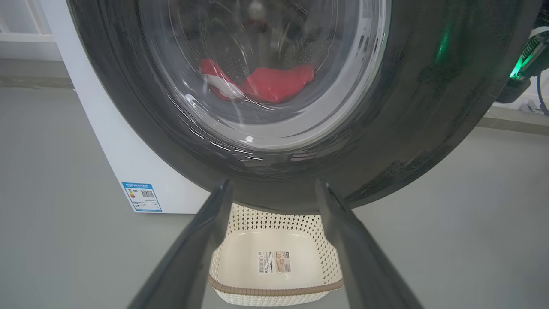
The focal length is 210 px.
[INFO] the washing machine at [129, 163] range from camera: 454 millimetres.
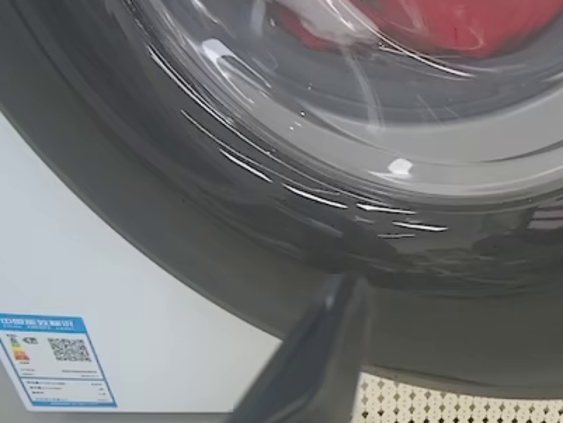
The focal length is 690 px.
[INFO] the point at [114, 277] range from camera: 544 millimetres.
